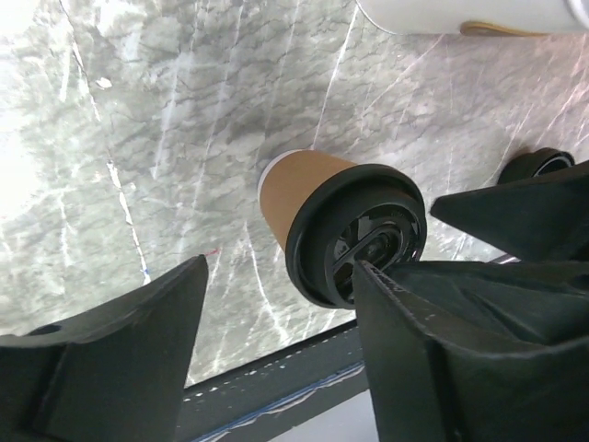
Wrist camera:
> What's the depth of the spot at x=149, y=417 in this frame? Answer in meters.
0.093 m.
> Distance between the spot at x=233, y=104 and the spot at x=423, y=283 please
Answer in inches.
6.2 in.
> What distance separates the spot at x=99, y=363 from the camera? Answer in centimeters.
6.9 cm.
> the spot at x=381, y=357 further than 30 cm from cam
Nope.
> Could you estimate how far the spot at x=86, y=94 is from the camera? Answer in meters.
0.194 m.
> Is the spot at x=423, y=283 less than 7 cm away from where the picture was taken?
Nope.
